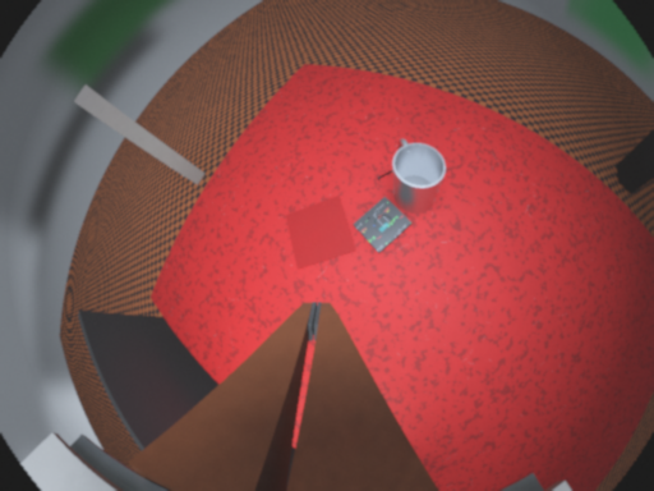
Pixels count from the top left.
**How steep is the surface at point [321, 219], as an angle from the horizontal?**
About 0 deg

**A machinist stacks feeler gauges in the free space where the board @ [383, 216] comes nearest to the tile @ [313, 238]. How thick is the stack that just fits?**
About 0.3 inches

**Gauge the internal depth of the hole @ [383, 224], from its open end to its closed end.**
About 0.2 inches

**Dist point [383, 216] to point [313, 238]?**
About 5.0 inches

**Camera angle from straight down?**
About 21 deg

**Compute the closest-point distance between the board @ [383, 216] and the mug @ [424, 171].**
About 0.3 inches

